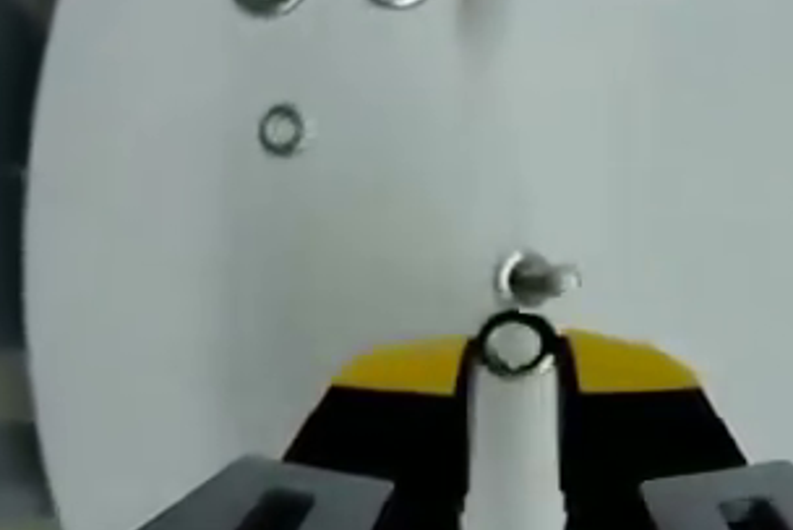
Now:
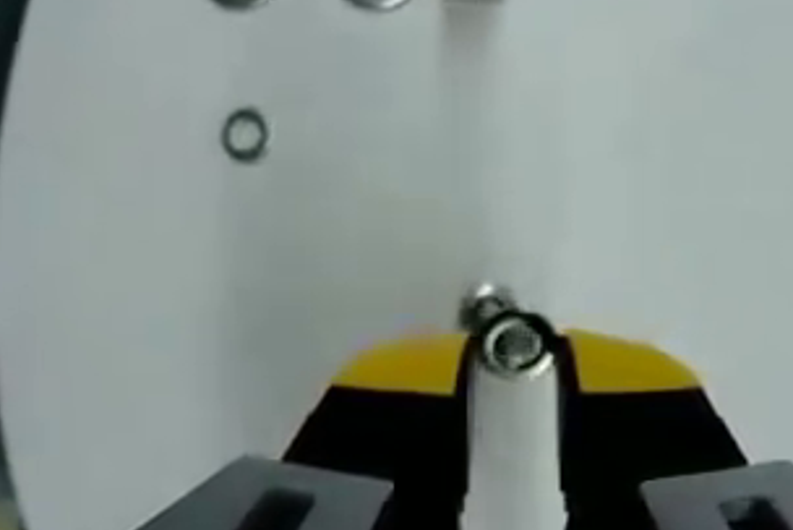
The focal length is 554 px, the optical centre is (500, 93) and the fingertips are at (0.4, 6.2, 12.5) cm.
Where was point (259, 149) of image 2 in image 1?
[294, 144]
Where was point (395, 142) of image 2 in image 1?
[420, 132]
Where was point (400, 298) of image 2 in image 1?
[418, 295]
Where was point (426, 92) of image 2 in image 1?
[443, 89]
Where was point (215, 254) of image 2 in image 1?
[253, 248]
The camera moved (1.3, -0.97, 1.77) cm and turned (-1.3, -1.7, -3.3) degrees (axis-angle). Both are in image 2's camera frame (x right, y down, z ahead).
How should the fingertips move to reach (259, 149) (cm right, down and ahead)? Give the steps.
In image 1: (294, 144)
Lens distortion: too large to triangulate
Estimated depth ~ 18.1 cm
Right of the camera ~ -8.5 cm
Down from the camera ~ 2.0 cm
Offset = (right, down, depth) - fingertips = (-8.5, 2.0, 18.1) - (0.4, 6.2, 12.5) = (-8.9, -4.2, 5.6) cm
Would the fingertips close on that exact spot? no
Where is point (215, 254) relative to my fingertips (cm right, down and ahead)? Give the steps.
In image 1: (253, 248)
Lens distortion: too large to triangulate
Estimated depth ~ 16.8 cm
Right of the camera ~ -9.9 cm
Down from the camera ~ 5.6 cm
Offset = (right, down, depth) - fingertips = (-9.9, 5.6, 16.8) - (0.4, 6.2, 12.5) = (-10.3, -0.6, 4.3) cm
Would the fingertips close on that exact spot? no
